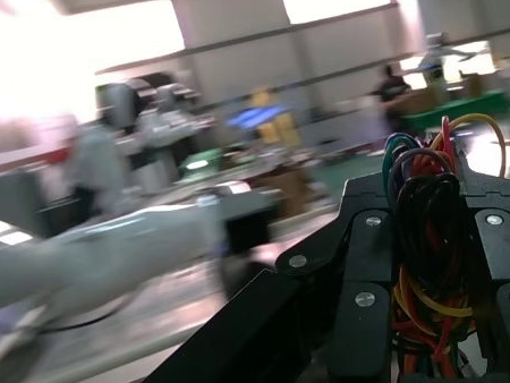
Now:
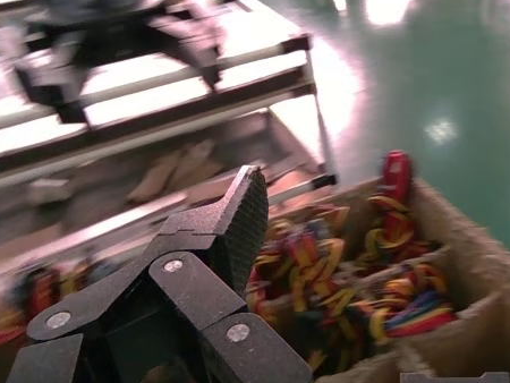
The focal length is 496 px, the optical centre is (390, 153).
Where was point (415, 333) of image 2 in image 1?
out of view
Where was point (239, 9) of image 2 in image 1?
hidden
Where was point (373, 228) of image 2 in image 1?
out of view
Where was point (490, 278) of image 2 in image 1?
out of view
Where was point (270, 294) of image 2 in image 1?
out of view
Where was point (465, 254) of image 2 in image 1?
out of view
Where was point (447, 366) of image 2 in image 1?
out of view
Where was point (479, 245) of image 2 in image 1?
out of view
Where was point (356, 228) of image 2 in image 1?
out of view
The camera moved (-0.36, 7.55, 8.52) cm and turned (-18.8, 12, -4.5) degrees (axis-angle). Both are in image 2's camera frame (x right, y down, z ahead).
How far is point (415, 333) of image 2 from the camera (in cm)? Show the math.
Same point in image 1: out of view, so can't triangulate
Depth ≈ 35.4 cm
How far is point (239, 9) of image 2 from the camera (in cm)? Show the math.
Same point in image 1: hidden, so can't triangulate
Depth ≈ 151.5 cm
